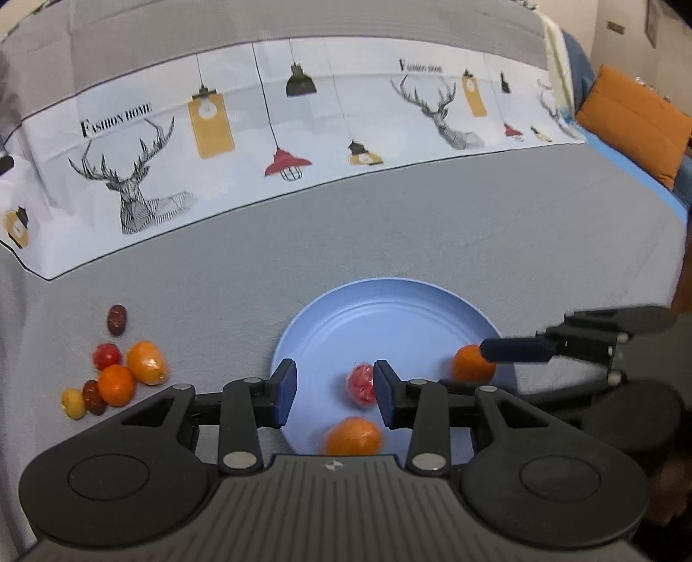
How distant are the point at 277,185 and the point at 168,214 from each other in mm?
171

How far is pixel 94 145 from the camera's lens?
14.67 inches

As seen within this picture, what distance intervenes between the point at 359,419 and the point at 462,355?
10.2 cm

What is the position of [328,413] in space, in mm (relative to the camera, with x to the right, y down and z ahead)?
(-7, 96, 236)

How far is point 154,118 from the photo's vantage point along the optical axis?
41.1cm

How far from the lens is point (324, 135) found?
1.727ft

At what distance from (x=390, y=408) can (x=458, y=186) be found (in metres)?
0.481

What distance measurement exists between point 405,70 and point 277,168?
37.7 cm

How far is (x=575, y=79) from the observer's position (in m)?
0.862

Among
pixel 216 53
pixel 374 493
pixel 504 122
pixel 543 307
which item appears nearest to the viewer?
pixel 374 493

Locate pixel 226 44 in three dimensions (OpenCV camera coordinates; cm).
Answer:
(-19.0, -42.0, 40.9)

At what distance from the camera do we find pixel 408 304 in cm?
30.3

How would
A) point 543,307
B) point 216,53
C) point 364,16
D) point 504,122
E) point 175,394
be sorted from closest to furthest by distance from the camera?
point 175,394 → point 543,307 → point 216,53 → point 364,16 → point 504,122

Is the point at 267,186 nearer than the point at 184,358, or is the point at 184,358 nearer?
the point at 184,358

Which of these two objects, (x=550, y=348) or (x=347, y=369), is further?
(x=347, y=369)

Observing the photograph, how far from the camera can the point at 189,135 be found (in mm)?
442

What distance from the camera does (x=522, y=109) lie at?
2.424 ft

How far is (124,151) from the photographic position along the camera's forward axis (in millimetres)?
405

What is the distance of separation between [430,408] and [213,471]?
2.36 inches

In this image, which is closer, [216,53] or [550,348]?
[550,348]

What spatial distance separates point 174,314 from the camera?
302 mm

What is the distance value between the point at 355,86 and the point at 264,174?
0.263 metres

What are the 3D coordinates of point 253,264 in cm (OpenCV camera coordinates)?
(-9.6, -2.8, 35.6)
